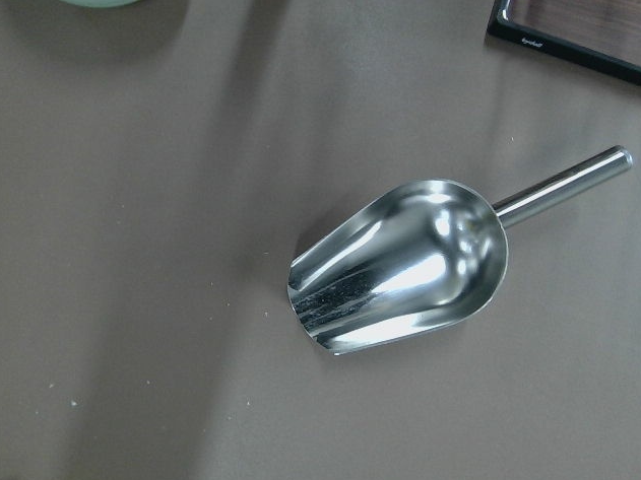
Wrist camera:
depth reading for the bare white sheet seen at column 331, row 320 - bare white sheet not visible
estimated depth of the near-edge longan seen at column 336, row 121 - no near-edge longan visible
